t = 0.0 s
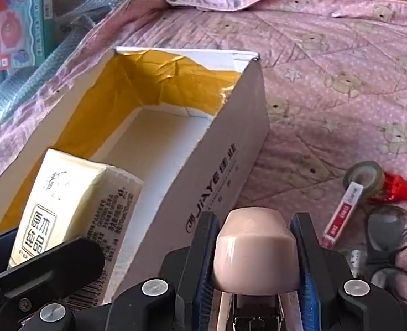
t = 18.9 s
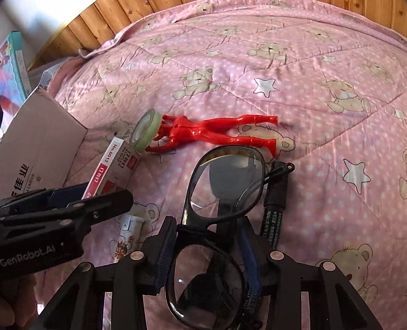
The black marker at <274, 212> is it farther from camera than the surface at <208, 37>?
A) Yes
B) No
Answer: B) No
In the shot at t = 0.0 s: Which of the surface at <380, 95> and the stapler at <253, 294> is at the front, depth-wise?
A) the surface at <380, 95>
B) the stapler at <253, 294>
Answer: B) the stapler at <253, 294>
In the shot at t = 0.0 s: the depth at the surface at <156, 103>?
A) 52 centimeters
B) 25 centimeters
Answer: A) 52 centimeters
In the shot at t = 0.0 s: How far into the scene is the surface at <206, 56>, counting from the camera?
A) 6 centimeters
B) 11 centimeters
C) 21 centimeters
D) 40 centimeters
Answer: D) 40 centimeters
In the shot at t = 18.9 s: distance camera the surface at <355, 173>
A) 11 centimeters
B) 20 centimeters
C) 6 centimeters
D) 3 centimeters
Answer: A) 11 centimeters
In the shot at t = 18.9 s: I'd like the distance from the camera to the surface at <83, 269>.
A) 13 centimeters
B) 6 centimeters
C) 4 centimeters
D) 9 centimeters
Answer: B) 6 centimeters
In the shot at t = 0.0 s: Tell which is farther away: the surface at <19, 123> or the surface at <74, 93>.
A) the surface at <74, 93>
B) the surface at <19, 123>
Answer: B) the surface at <19, 123>
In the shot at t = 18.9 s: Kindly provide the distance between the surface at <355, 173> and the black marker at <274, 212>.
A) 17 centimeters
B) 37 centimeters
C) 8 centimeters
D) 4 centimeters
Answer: C) 8 centimeters
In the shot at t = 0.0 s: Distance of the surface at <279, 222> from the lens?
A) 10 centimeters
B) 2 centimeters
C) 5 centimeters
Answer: A) 10 centimeters
